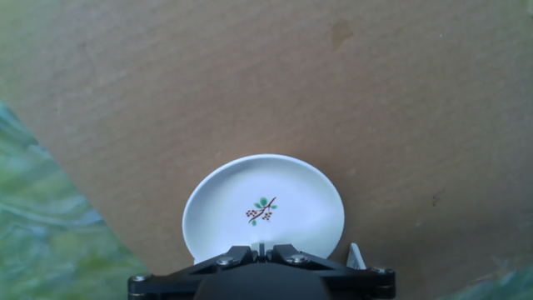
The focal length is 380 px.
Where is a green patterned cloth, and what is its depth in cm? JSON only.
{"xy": [67, 261], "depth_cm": 27.2}
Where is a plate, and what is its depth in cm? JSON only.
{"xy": [265, 201], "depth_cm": 22.9}
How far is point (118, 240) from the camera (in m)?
0.27
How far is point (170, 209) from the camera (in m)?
0.25
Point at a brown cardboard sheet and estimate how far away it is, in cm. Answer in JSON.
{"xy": [158, 87], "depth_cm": 21.2}
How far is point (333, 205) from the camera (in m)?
0.22
